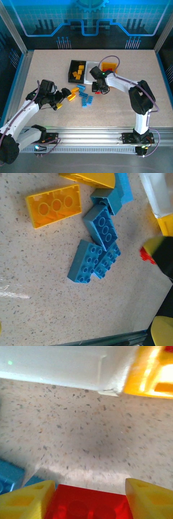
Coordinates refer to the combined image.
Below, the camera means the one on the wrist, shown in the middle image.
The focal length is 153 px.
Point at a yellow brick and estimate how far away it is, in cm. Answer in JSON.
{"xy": [53, 205], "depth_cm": 16.2}
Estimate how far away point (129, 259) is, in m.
0.348
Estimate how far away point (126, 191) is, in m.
0.204
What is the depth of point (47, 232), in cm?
19.0
